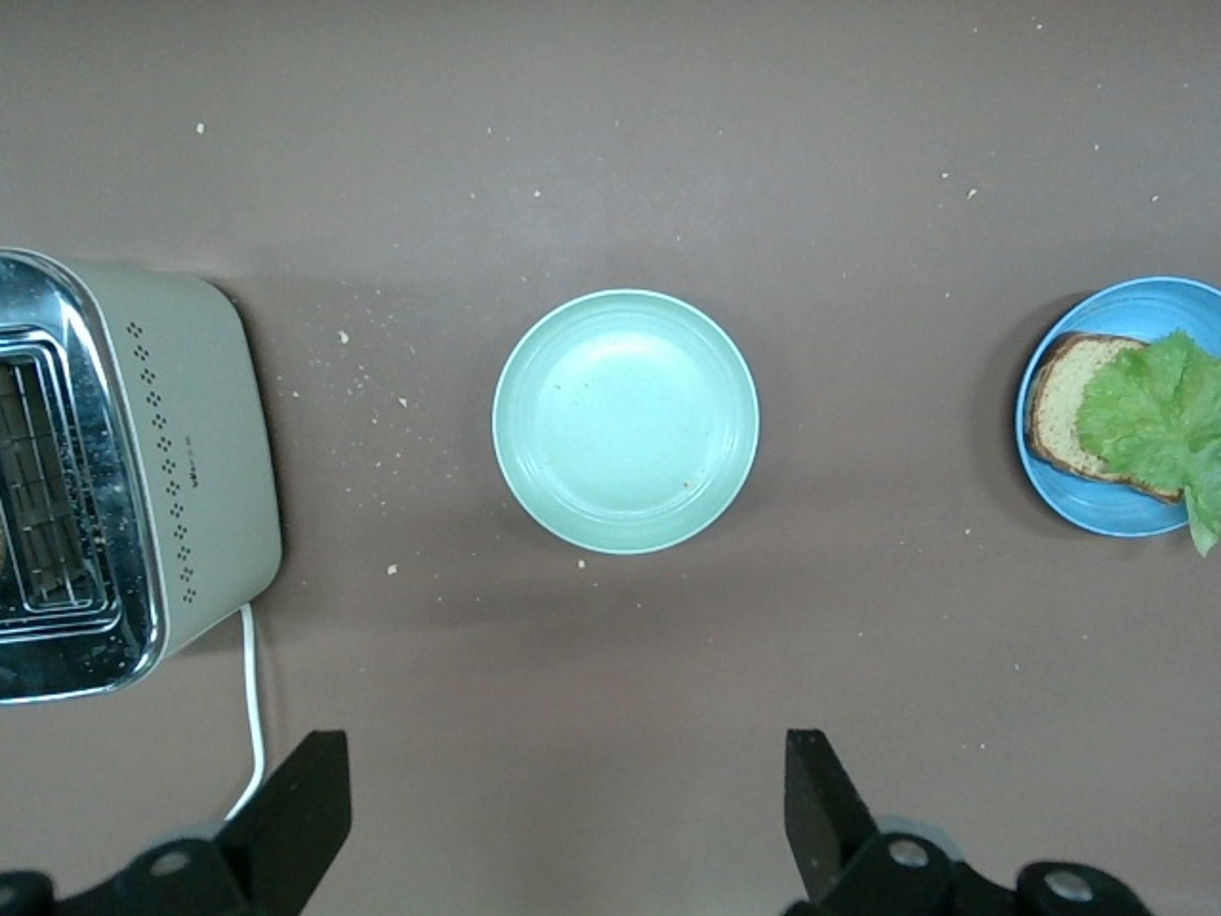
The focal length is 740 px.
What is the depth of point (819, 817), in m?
0.12
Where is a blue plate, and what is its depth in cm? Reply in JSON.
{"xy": [624, 411], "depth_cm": 56.7}
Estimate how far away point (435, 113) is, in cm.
53.2
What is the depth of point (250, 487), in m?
0.52
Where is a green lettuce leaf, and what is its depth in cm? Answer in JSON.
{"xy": [1151, 409], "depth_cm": 53.5}
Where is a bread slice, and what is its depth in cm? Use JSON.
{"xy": [1075, 357], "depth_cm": 54.5}
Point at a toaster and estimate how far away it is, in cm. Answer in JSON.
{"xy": [138, 485], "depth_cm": 40.1}
